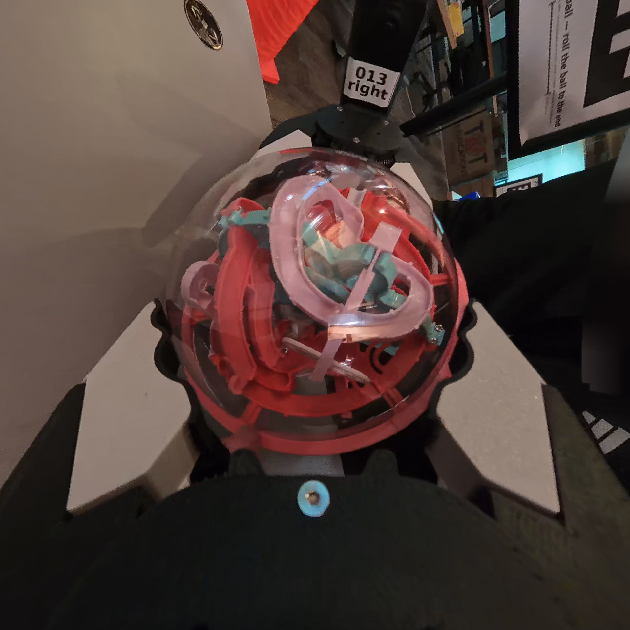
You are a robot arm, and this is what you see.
- Checking: how far is the tabletop at pixel <102, 170> from my camera right now, in cm?
- 16.3 cm
- depth check: pixel <487, 204> beyond pixel <283, 258>?
- yes
- Work out how far the tabletop at pixel <102, 170> is from pixel <564, 370>. (in cm)
- 42.3 cm
- Has pixel <586, 48> got more than 20 cm of space between it and the camera?
- yes
- Work out how far pixel <564, 370> is from the camera's viewpoint. (in cm)
- 26.8 cm
